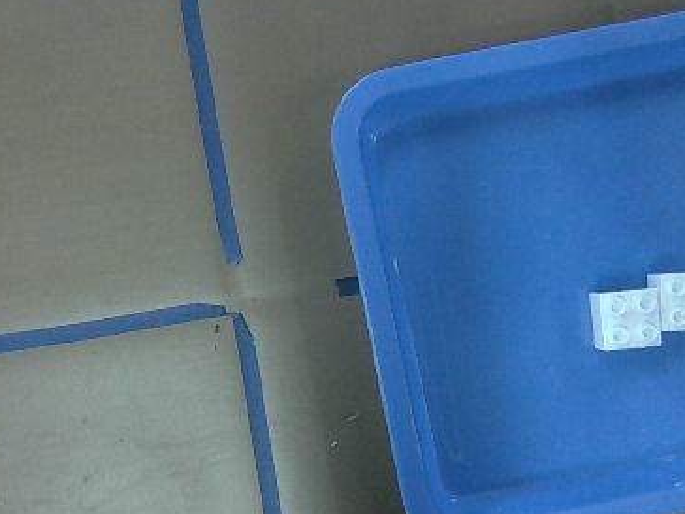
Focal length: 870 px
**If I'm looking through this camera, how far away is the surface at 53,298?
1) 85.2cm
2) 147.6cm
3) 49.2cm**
3

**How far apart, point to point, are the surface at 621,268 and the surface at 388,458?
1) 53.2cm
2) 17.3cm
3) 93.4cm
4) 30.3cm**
2

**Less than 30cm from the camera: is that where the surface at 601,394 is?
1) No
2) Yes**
1

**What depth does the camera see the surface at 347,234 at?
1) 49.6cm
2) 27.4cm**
1

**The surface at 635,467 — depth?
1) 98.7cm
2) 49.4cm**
2

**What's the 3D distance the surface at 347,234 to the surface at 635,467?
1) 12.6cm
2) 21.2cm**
2

